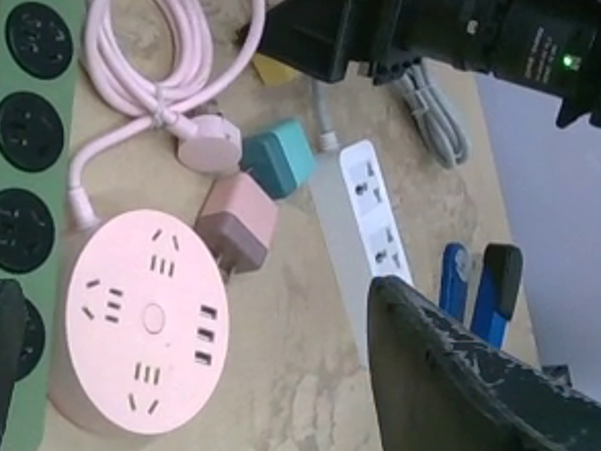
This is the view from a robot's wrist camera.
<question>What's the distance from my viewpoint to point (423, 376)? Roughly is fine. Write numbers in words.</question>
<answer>Eleven centimetres.</answer>
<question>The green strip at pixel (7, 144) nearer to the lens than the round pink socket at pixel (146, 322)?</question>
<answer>Yep.</answer>
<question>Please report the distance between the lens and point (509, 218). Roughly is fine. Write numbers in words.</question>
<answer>Eighty-eight centimetres.</answer>
